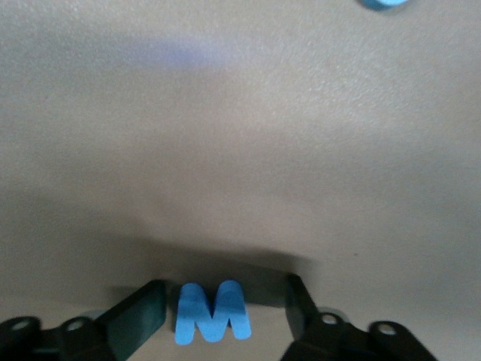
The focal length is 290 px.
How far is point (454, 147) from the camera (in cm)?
13.3
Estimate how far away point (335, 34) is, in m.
0.113
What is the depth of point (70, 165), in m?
0.119
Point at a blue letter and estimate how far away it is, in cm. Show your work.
Location: (229, 306)
Edges: (177, 315), (246, 308)
Size in pixels = sqrt((246 - 177)^2 + (315 - 308)^2) = 69 px
Physical size: about 3.1 cm
Distance = focal length * physical size / size in pixels = 290 * 3.1 / 69 = 13.0 cm
